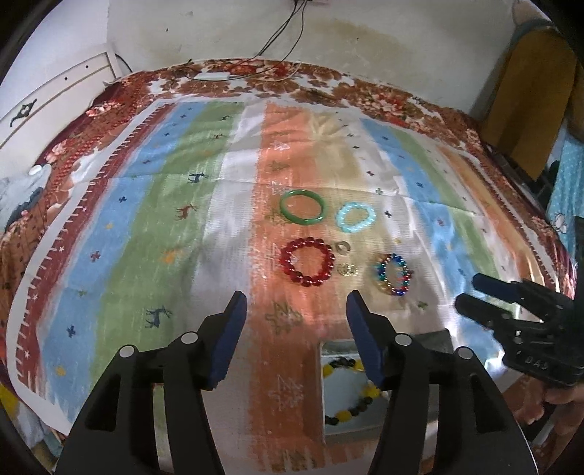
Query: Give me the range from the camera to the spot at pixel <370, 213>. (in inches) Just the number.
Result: 14.5
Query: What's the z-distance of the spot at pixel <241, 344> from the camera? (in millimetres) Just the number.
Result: 207
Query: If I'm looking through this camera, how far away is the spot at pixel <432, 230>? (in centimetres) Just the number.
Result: 38.0
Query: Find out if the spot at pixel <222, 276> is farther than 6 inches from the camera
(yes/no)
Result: yes
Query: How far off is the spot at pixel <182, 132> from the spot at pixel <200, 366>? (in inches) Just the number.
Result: 21.0
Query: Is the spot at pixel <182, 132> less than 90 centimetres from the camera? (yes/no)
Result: yes
